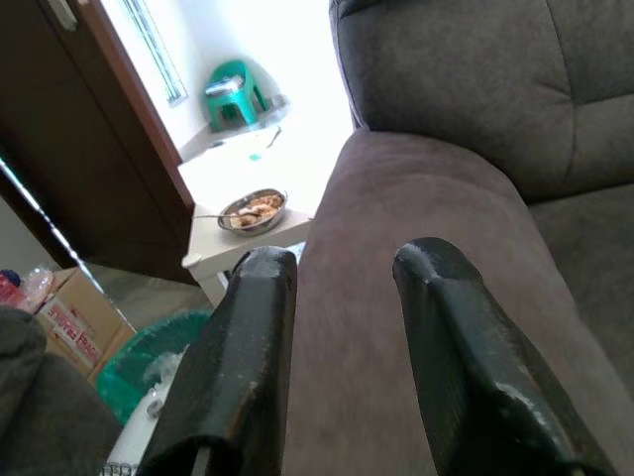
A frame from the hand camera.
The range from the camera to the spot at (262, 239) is 34 in.
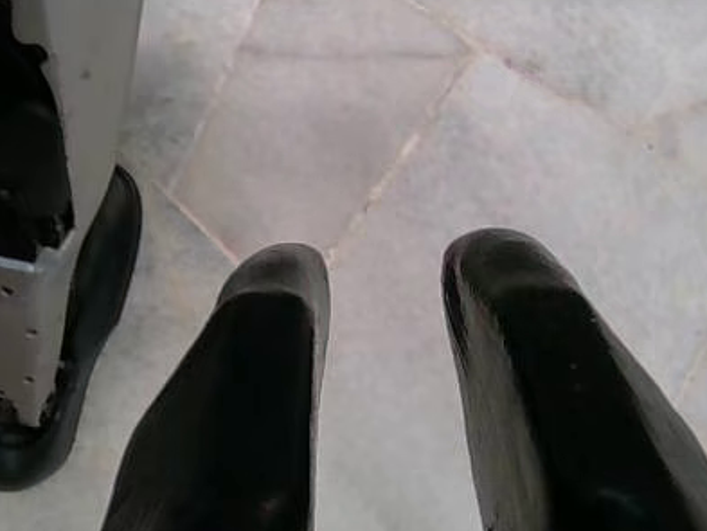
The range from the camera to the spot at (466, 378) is 4 in.
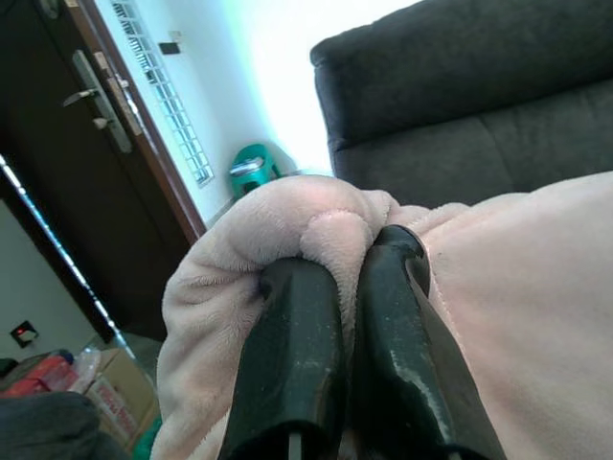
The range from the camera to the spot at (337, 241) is 3 in.
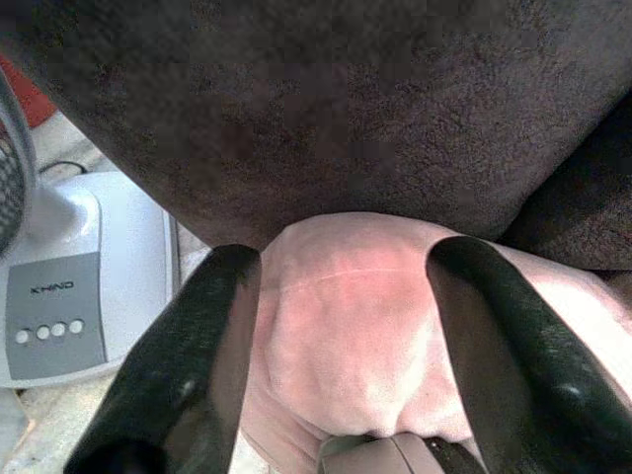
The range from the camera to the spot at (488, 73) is 5 in.
